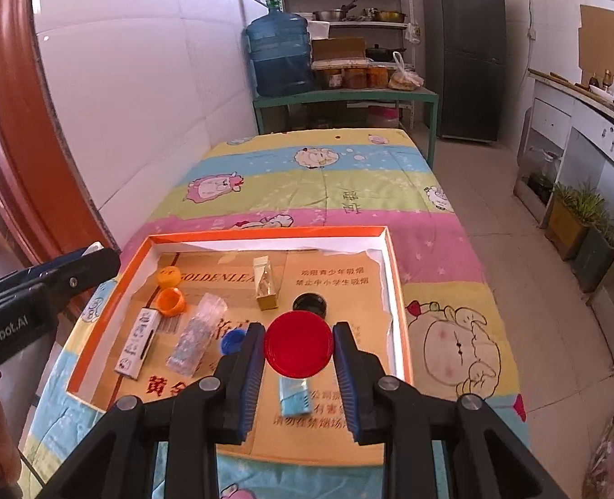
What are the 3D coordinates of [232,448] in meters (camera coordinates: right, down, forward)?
(-0.055, 0.149, 0.165)

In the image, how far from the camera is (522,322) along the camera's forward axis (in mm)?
734

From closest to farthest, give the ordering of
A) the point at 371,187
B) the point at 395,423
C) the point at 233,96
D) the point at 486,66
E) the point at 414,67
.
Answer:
the point at 395,423
the point at 371,187
the point at 233,96
the point at 486,66
the point at 414,67

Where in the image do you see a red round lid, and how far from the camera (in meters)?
(298, 344), 0.114 meters

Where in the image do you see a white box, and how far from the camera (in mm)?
[138, 340], 227 mm

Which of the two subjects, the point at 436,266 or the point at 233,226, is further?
the point at 233,226

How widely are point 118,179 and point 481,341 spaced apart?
530 millimetres

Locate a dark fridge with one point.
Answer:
(466, 55)

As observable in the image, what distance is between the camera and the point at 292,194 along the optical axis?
1.387 ft

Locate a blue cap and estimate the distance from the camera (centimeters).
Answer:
(233,340), 22.6 centimeters

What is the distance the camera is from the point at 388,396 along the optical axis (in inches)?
2.81

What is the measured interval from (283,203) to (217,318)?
0.213 m

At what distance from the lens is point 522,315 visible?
2.471 feet

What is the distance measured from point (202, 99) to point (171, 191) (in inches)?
12.21

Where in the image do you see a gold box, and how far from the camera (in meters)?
[264, 288], 0.260 meters

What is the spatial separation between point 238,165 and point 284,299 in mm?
374

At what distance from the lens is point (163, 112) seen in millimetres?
472

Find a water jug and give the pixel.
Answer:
[278, 55]

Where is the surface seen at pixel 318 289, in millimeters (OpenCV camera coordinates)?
(11, 40, 273)

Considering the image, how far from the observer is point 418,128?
82.79 inches

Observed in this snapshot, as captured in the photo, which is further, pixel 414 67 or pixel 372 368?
pixel 414 67

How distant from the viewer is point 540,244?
0.987 metres

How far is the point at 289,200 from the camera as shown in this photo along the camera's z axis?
41.1cm
